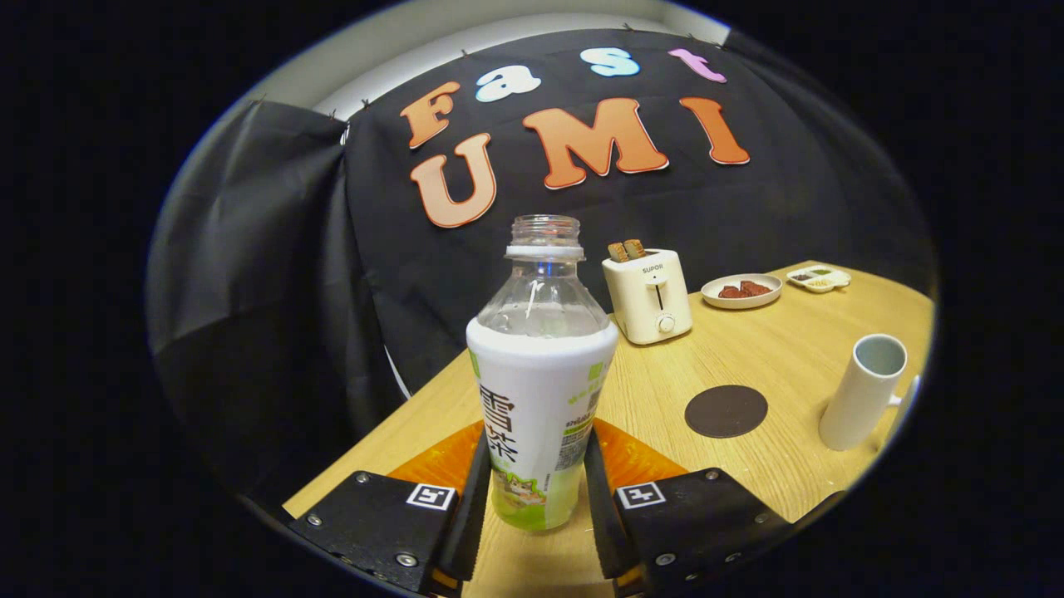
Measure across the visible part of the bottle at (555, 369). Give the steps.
Physical size ≈ 4.8 cm
Endpoints: (477, 383), (612, 359)
Size in pixels = √((612 - 477)² + (383 - 359)²) = 137 px
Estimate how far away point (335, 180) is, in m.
0.667
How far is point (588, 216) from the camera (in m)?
0.631
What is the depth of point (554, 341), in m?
0.082
